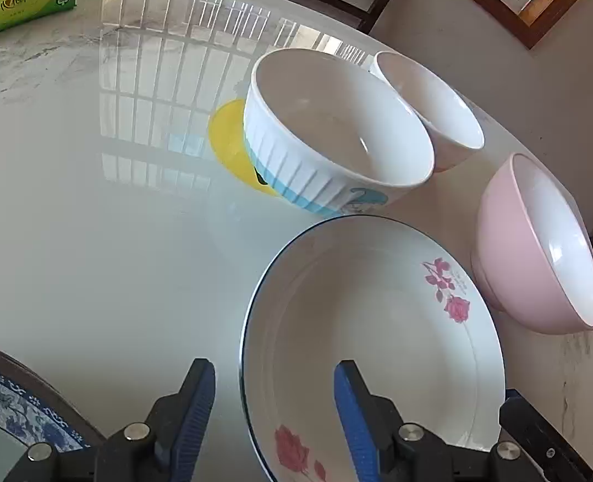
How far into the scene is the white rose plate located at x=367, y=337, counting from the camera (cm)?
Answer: Roughly 18.0 cm.
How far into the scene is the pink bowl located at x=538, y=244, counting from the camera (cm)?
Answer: Roughly 16.3 cm.
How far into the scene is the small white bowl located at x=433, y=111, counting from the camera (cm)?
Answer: Roughly 28.6 cm.
